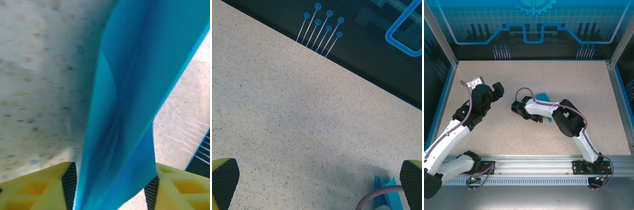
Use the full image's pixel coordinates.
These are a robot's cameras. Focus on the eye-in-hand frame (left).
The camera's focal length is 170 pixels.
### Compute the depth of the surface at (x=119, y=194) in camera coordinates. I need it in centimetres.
It's 8.6 centimetres away.

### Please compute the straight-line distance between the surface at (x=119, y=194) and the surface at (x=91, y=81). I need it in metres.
Around 0.063 metres, point to point.

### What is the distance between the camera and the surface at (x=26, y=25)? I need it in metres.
It's roughly 0.065 metres from the lens.

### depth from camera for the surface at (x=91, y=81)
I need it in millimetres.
It's 100 millimetres away.

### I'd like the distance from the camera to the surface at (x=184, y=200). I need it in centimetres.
I'd estimate 5.5 centimetres.

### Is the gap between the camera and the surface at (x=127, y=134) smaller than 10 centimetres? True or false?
True

